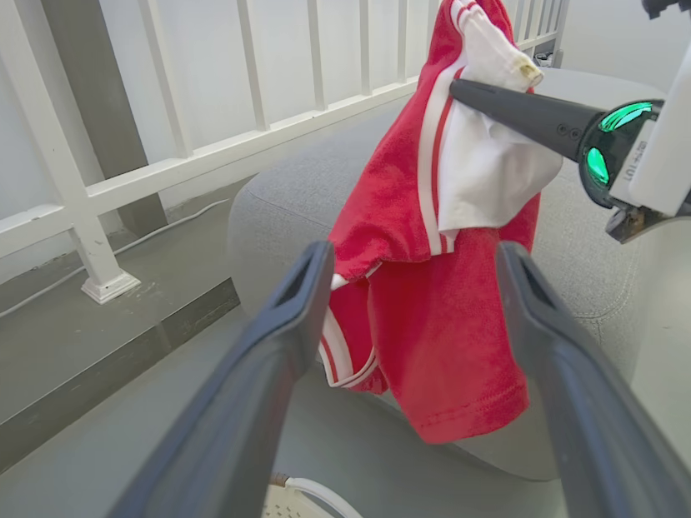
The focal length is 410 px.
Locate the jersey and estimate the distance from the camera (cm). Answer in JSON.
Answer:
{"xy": [435, 295], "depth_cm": 22.4}

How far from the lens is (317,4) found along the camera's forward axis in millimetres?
915

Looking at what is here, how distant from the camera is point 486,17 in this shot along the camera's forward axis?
18.8cm

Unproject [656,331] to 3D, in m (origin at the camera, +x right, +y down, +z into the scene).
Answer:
(0.613, 0.148, 0.734)

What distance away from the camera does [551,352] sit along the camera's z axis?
7.1cm

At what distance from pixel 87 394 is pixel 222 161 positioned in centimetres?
46.5

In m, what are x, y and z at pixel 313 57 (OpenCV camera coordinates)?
(-0.077, -0.498, 0.990)

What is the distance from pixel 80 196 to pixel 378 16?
1.014 m

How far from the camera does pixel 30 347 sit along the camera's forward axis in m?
0.688

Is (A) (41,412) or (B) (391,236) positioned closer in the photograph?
(B) (391,236)

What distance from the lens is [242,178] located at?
1.165 meters

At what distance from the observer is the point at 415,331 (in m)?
0.237

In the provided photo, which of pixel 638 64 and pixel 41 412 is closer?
pixel 41 412

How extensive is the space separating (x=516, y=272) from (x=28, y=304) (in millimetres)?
898

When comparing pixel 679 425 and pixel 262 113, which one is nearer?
pixel 679 425

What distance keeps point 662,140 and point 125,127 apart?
0.966 meters

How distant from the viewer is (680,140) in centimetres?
11.9

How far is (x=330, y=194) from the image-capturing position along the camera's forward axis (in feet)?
1.690
